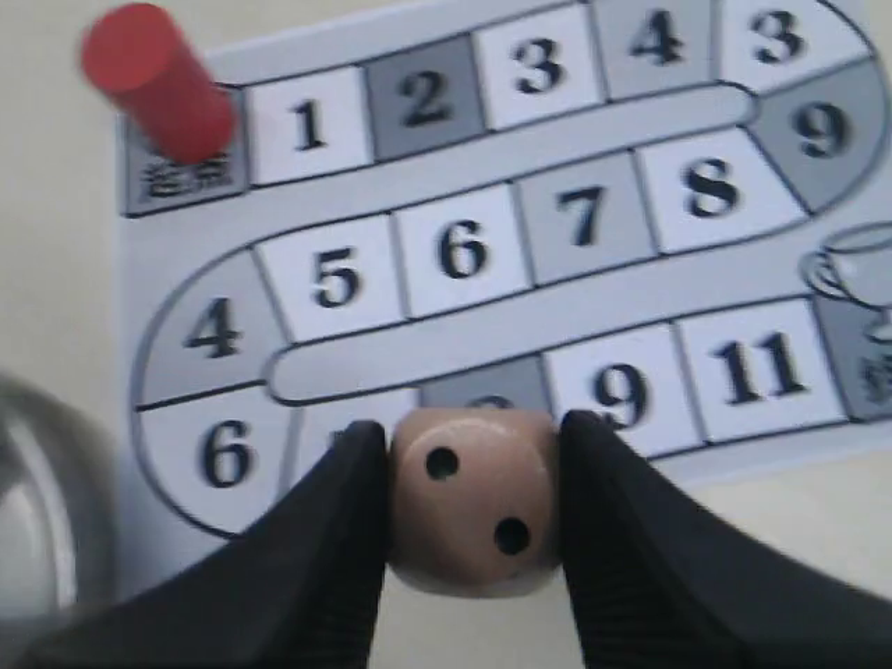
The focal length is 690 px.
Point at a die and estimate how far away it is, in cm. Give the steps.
Location: (474, 499)
Opposite edges: (473, 407), (473, 597)
Size in the image = 597 − 407 = 190 px
Real size ≈ 2.9 cm
Distance from the camera = focal length × real size ÷ size in the image = 690 × 2.9 ÷ 190 = 10.5 cm
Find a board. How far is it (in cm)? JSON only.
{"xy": [474, 237], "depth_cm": 25.8}
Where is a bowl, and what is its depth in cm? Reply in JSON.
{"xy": [42, 475], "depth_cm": 22.2}
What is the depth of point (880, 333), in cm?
23.5
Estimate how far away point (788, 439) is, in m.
0.229
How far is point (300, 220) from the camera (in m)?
0.266
